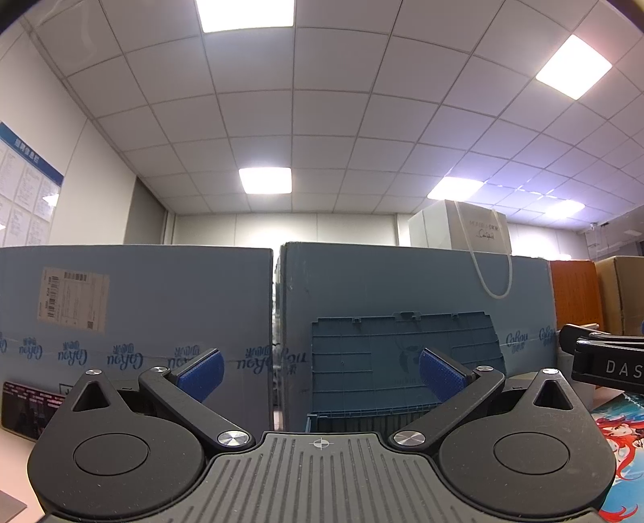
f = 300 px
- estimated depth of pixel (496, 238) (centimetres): 43.9
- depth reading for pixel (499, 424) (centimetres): 5.9
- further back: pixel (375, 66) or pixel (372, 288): pixel (375, 66)
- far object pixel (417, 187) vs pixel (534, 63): pixel (417, 187)
